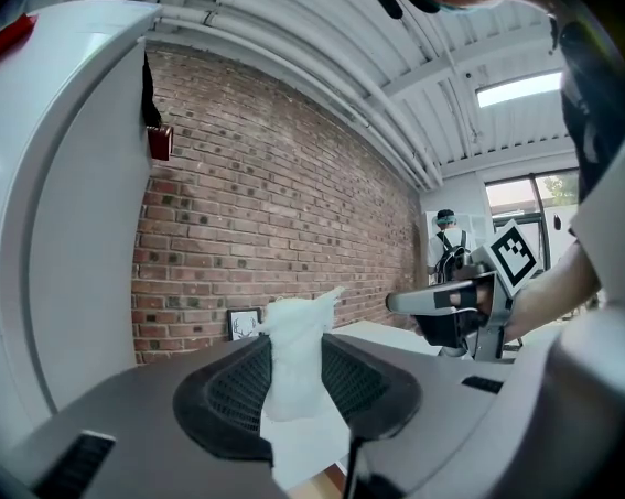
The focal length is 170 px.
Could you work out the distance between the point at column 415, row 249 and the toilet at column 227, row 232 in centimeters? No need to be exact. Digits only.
Can't see any toilet
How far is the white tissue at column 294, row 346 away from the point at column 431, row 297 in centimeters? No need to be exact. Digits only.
16
